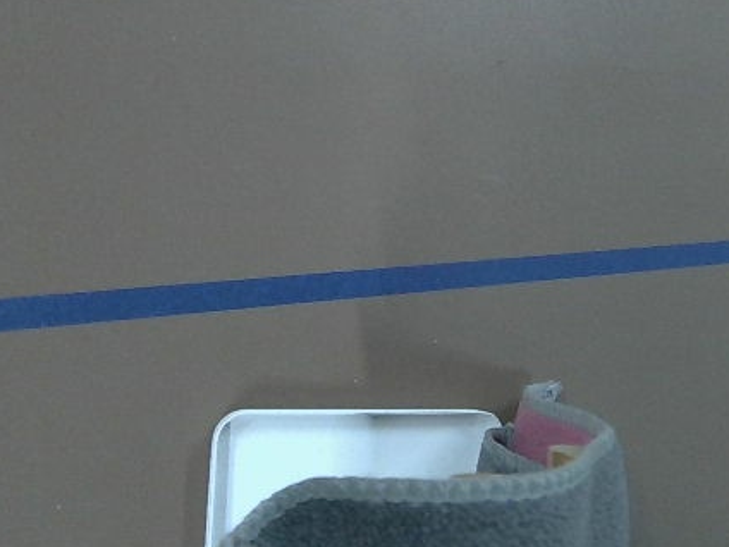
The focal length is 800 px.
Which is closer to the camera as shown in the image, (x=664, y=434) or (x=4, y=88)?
(x=4, y=88)

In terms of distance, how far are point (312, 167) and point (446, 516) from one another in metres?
0.156

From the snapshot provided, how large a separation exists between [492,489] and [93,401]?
0.150 m

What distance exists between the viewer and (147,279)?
26.4cm

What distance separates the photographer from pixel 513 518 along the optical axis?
0.157 m

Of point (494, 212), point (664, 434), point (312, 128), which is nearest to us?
point (312, 128)

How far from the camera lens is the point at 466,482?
159 millimetres

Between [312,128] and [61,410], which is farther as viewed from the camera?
[312,128]

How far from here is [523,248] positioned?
1.010 feet

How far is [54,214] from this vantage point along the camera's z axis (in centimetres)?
25.6

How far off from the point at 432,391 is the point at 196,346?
0.086 m

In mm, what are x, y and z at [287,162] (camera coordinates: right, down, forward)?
(-26, -38, 280)

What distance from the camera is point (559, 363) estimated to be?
31.1cm

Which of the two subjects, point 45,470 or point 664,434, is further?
point 664,434

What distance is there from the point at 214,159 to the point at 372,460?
0.386ft

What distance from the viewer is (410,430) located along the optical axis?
0.289m

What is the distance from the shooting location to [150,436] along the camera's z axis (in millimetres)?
262

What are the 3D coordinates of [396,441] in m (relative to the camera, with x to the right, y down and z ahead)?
(0.012, 0.060, 0.287)

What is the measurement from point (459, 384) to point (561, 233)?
7.3 cm

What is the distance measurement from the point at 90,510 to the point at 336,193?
130 millimetres

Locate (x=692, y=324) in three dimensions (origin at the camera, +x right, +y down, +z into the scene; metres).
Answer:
(0.140, 0.022, 0.332)

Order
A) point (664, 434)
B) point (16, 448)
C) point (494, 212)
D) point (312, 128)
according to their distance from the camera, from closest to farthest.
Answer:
1. point (16, 448)
2. point (312, 128)
3. point (494, 212)
4. point (664, 434)

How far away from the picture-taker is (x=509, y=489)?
6.18 inches
